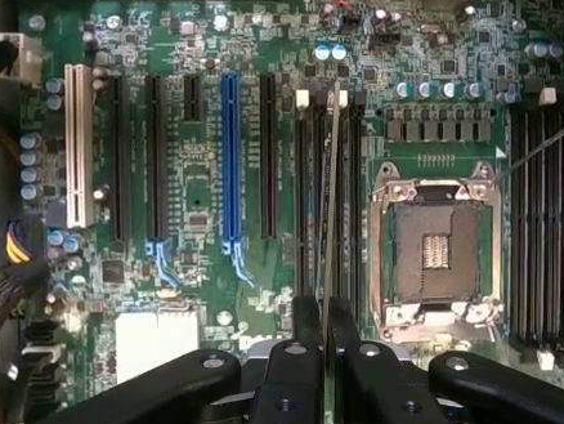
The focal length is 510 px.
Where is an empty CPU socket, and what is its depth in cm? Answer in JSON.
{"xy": [438, 250], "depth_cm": 28.8}
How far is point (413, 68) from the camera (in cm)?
28.7
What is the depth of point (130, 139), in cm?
28.0
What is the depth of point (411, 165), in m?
0.288
